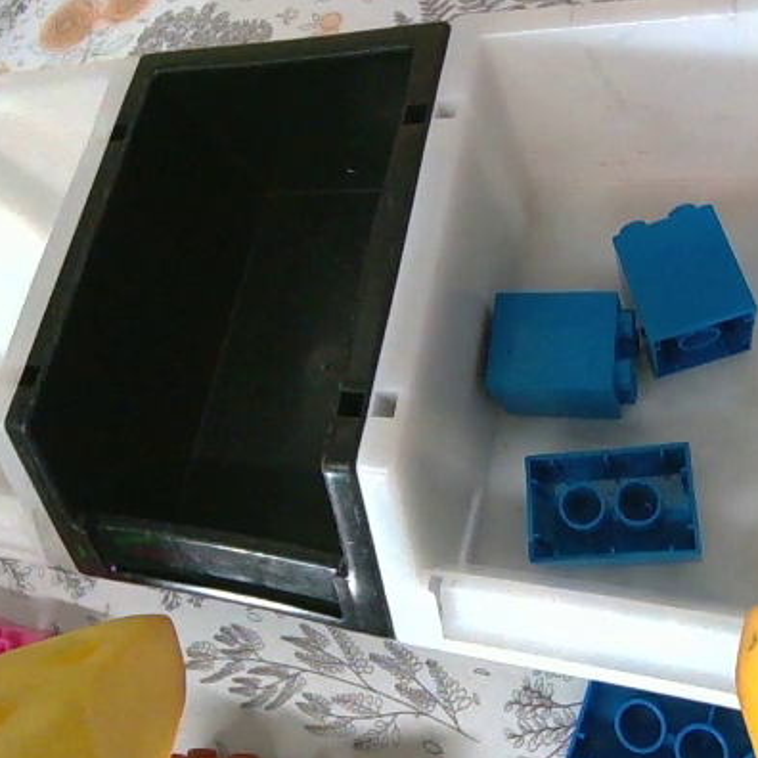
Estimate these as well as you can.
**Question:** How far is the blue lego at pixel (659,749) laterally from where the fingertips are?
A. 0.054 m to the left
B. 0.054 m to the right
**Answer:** B

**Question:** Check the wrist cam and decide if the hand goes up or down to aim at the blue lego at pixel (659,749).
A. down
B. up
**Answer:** A

